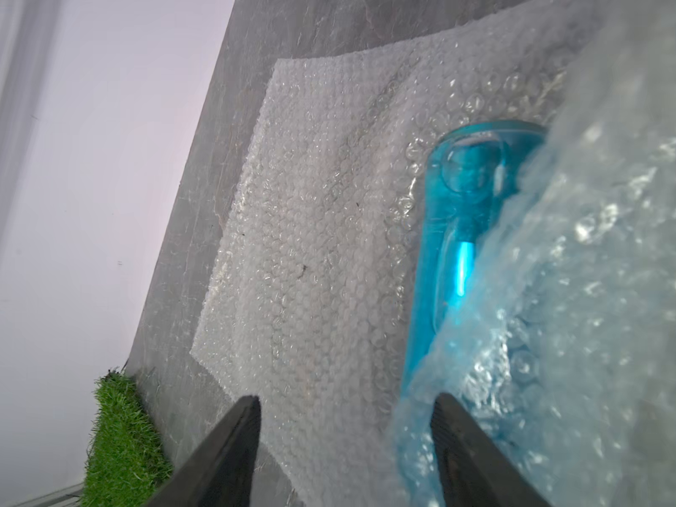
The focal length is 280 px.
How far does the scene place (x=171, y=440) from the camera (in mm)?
334

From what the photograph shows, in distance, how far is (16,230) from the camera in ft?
1.18

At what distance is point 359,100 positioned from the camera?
22.0 cm

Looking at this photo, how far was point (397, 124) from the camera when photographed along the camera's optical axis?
194mm

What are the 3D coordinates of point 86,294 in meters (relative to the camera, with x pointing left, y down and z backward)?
(0.375, 0.058, -0.425)

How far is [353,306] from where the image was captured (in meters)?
0.20

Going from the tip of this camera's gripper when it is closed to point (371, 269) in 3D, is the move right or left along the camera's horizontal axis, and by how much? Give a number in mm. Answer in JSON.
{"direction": "right", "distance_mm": 22}

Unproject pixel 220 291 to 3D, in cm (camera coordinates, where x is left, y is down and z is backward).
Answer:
(12.8, 3.9, -31.0)

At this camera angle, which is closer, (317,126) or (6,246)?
(317,126)

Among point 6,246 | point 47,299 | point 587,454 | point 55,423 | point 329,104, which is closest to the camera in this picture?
point 587,454

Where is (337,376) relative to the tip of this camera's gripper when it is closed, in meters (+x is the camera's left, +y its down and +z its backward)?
(0.001, 0.030, -0.101)

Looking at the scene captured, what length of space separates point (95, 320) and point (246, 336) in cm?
33.7

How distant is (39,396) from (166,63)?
19.54 inches

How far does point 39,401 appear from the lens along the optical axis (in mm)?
423

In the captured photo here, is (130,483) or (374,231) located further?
(130,483)

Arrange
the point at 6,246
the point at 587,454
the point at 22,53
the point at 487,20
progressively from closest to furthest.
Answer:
the point at 587,454 < the point at 487,20 < the point at 22,53 < the point at 6,246

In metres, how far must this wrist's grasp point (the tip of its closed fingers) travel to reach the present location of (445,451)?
0.03

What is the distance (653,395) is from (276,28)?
0.40 meters

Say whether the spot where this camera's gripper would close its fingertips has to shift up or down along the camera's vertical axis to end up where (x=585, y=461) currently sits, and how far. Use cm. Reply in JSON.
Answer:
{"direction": "down", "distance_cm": 2.9}

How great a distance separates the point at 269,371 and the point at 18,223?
38.9 centimetres

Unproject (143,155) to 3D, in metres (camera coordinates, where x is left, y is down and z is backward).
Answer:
(0.290, -0.136, -0.420)

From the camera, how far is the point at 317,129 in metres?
0.25

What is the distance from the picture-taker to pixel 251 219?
29.2 cm

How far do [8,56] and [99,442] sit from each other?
468 millimetres

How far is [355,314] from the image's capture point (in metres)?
0.20

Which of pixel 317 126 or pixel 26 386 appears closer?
pixel 317 126

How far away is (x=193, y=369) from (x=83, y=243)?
0.835 feet
